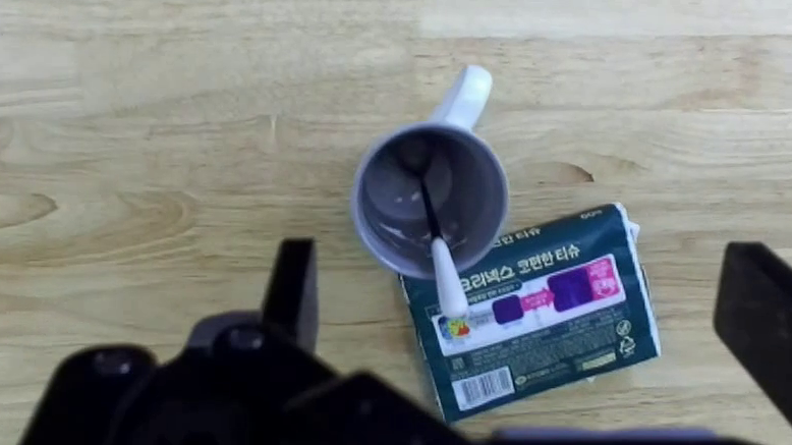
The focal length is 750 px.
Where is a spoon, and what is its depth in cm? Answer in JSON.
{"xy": [446, 271], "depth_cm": 38.2}
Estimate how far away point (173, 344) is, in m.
0.522
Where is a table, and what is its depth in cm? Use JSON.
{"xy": [134, 66], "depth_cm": 50.0}
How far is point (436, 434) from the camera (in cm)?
8.8
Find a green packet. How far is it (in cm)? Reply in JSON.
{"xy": [540, 321], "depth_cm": 50.3}
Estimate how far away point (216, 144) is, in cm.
50.9
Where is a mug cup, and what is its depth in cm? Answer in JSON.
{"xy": [487, 204], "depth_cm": 42.0}
